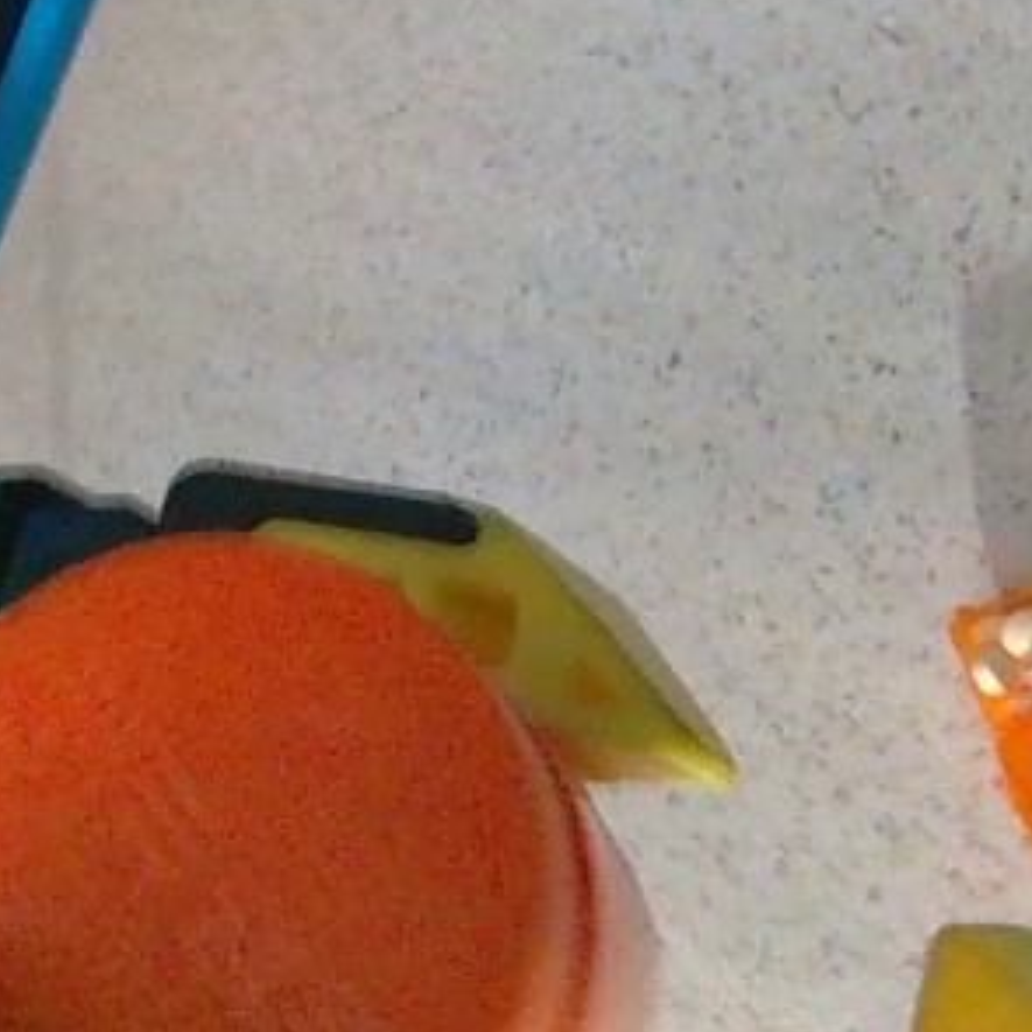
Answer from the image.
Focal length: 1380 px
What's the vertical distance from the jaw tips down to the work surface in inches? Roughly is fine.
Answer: 10
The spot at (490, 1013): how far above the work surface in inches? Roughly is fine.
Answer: 11
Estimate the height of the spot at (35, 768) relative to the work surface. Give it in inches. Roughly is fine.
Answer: 11
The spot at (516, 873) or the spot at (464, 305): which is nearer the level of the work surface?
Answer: spot at (464, 305)
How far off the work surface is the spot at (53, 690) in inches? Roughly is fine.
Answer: 11
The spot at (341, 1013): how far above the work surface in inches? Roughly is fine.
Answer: 11
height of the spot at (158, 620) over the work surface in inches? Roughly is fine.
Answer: 11
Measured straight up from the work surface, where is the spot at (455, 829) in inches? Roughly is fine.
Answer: 11
